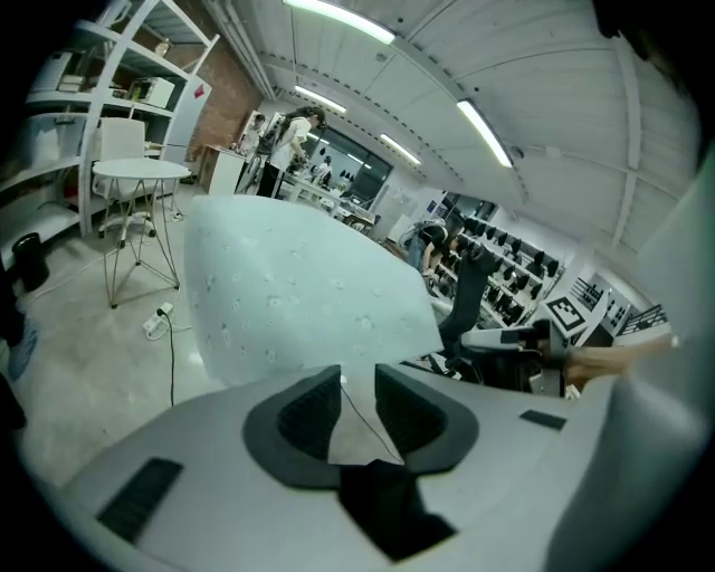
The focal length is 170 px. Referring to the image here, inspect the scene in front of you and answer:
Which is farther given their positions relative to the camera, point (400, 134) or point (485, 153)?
point (400, 134)

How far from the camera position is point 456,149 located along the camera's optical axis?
2613 mm

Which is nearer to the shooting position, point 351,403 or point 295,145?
point 351,403

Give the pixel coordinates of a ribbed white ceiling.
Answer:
(537, 66)

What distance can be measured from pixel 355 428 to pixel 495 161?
412.7 cm

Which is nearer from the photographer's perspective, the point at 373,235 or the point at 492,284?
the point at 492,284

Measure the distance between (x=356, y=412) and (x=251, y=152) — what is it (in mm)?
3814

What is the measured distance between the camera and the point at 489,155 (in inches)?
82.36

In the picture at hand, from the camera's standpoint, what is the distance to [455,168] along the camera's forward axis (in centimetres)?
336.8

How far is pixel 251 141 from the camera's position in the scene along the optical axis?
6.999 ft

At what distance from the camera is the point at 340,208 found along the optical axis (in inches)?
87.79

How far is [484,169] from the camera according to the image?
2581 mm

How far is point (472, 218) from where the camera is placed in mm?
2935

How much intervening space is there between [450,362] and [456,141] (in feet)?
12.468

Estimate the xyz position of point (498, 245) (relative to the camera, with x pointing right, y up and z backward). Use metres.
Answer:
(2.442, 0.679, -2.373)

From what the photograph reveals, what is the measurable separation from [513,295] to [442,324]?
206.5 centimetres

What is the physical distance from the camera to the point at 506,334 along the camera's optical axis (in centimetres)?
16.0

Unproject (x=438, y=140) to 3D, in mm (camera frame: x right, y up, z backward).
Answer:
(1696, 3040, -2685)
